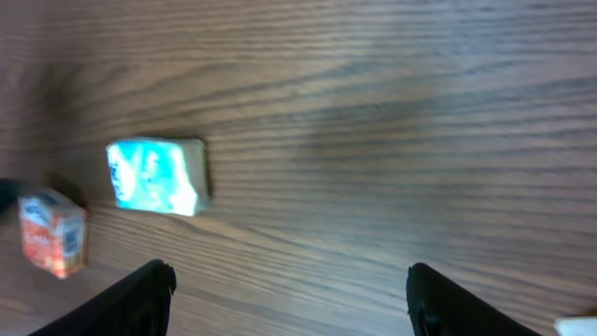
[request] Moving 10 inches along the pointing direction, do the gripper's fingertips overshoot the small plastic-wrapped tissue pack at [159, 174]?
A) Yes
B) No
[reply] A) Yes
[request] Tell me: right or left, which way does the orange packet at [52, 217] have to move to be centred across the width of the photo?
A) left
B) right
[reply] B) right
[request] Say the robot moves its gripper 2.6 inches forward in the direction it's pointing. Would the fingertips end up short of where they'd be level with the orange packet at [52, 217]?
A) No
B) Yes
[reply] B) Yes
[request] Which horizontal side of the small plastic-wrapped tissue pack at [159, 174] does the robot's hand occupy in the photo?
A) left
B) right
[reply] B) right
